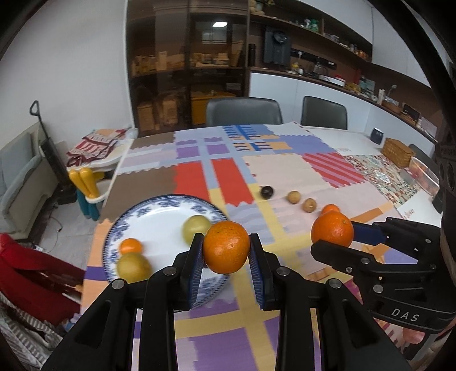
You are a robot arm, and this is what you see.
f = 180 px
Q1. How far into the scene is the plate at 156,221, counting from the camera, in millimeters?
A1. approx. 291 mm

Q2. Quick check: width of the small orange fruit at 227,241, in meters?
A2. approx. 0.030 m

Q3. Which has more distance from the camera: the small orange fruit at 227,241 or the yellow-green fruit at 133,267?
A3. the yellow-green fruit

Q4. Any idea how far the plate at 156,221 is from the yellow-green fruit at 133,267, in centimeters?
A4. approx. 11.8 cm

